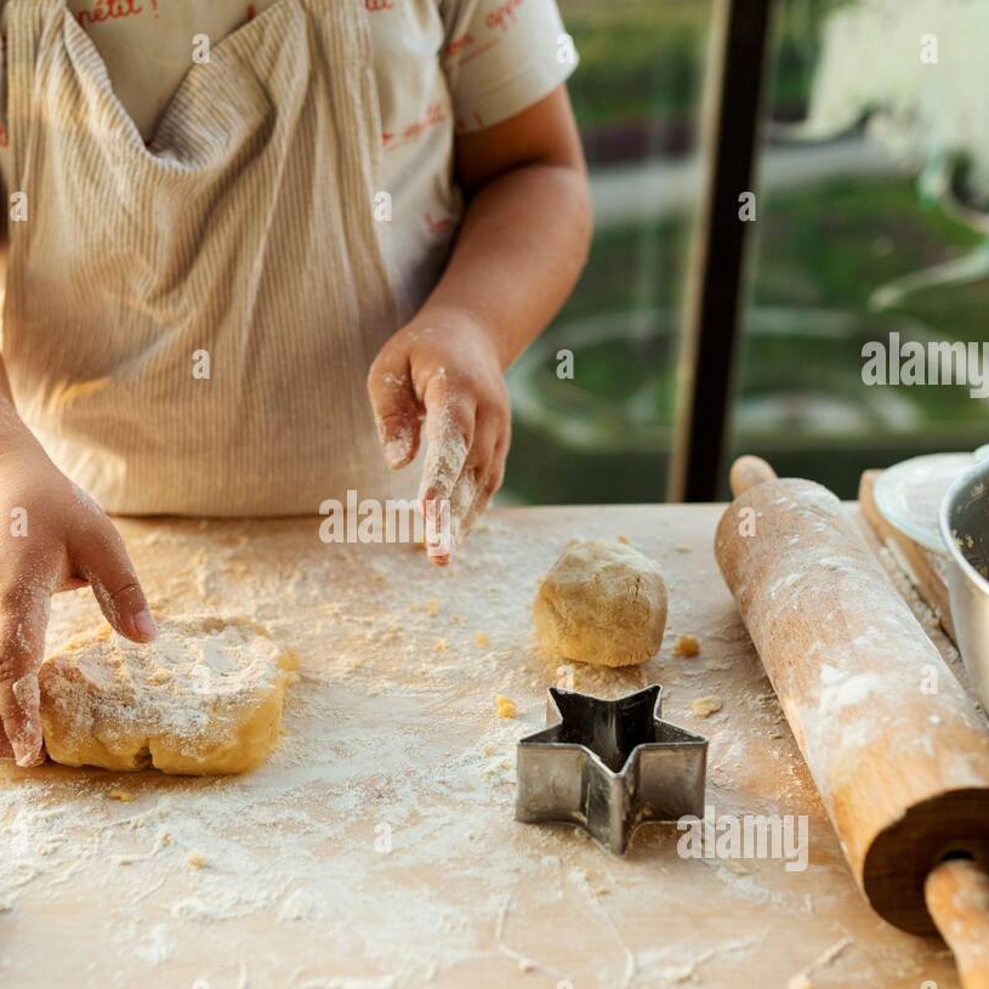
From one end to the other, the flattened dough near 165,699 is roughly 8.6 cm.
From the look of it, the flattened dough near 165,699 is 65.6 cm from the camera.
